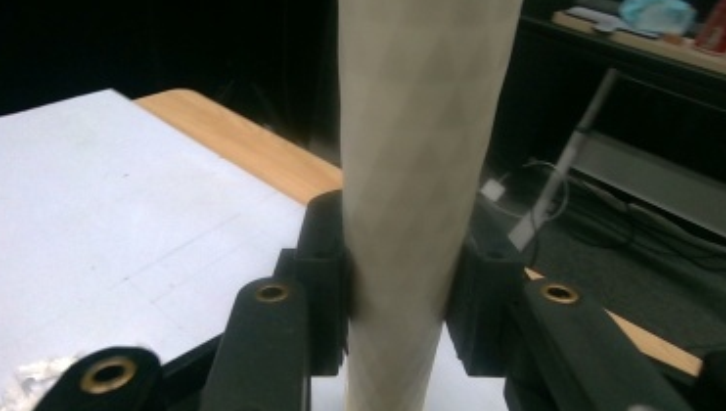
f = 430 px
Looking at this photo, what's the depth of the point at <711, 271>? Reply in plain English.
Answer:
Its depth is about 151.9 cm.
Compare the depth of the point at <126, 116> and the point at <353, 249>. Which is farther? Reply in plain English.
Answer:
The point at <126, 116> is further away.
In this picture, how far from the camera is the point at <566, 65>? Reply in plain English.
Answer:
That's 141.8 cm.
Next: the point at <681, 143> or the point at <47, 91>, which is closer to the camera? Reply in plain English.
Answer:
That's the point at <47, 91>.
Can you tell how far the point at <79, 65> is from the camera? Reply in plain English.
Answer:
Somewhere near 108.8 cm.
